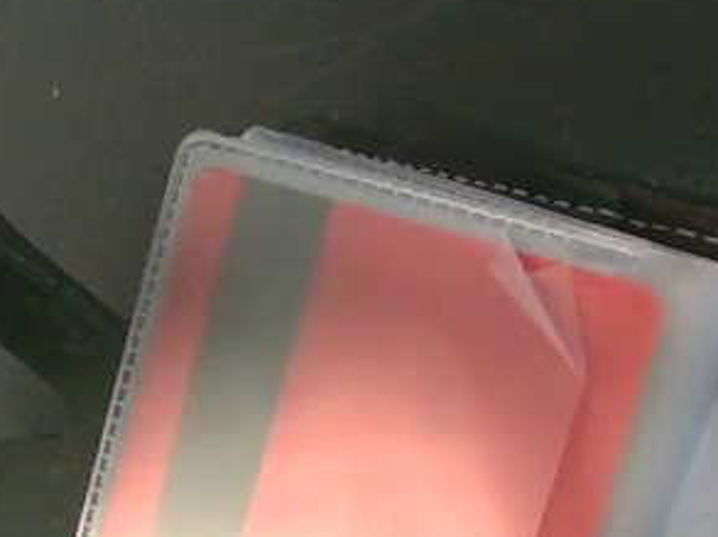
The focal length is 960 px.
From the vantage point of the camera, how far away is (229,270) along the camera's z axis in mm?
110

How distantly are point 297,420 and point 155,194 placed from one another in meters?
0.072

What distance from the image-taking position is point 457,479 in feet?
0.306

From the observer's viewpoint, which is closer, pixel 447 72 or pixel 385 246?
pixel 385 246

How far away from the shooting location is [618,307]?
8.8cm

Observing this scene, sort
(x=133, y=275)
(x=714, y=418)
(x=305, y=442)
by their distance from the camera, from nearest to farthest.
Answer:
(x=714, y=418) → (x=305, y=442) → (x=133, y=275)

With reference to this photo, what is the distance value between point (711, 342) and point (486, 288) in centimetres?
2.3

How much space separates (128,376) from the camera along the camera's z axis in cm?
11.4

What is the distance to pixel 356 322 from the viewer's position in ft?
0.335

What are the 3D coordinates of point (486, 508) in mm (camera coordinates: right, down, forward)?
(12, 23, 91)

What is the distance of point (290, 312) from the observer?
4.18 inches

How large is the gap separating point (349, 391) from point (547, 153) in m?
0.036

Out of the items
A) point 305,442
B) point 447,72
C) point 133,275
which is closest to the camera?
point 305,442

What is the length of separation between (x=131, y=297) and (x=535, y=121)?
0.079 meters

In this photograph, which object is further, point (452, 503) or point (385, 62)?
point (385, 62)

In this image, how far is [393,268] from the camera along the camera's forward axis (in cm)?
10.1

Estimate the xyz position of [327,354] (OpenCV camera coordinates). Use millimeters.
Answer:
(-3, 9, 103)

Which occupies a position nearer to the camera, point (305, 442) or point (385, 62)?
point (305, 442)

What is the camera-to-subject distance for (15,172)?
19.8cm

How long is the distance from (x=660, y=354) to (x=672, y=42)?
3.7 cm

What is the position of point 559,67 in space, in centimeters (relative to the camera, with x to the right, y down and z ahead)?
(2.3, -2.3, 11.3)

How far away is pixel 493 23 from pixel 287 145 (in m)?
0.036

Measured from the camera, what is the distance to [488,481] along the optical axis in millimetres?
92
